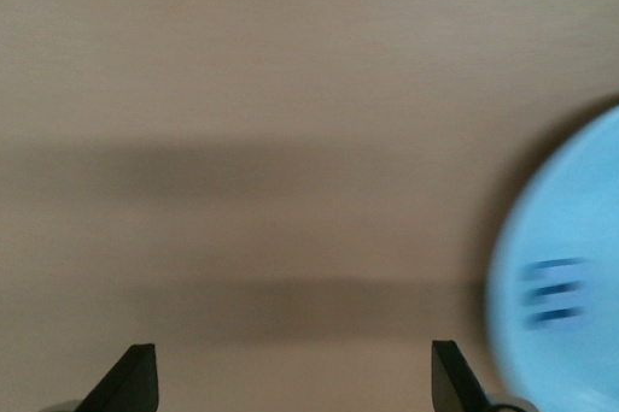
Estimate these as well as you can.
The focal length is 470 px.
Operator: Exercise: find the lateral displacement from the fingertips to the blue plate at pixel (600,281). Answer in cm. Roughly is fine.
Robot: 15 cm right
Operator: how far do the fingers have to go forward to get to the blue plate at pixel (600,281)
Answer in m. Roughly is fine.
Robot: about 0.07 m
